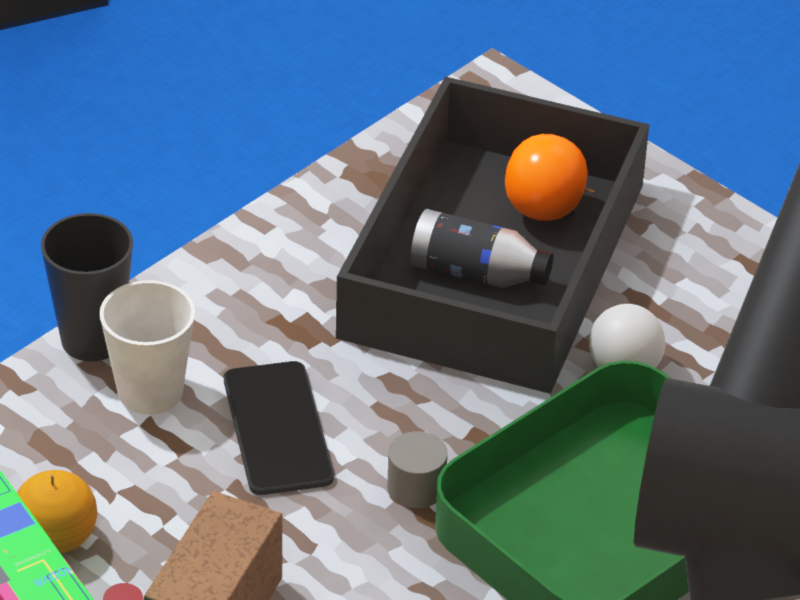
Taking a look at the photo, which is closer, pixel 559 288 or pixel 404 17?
pixel 559 288

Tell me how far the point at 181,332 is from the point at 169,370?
4.2 cm

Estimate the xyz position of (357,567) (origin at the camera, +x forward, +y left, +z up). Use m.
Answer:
(2.490, 0.035, -0.220)

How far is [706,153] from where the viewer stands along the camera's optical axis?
4.360m

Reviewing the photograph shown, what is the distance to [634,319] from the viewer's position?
2622mm

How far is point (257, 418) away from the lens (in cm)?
260.2

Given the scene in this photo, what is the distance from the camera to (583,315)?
2.712 meters

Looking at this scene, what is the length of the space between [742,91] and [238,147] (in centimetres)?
75.4

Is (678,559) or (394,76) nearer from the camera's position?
(678,559)

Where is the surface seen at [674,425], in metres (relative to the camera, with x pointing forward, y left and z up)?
(1.792, -0.163, -0.074)

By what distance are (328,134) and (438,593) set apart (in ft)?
6.437

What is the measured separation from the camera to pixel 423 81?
4465mm

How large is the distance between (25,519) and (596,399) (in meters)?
0.570

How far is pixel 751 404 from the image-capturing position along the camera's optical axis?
1806mm

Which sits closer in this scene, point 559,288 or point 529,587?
point 529,587

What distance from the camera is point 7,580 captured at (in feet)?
7.346

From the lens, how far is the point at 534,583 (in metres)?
2.423
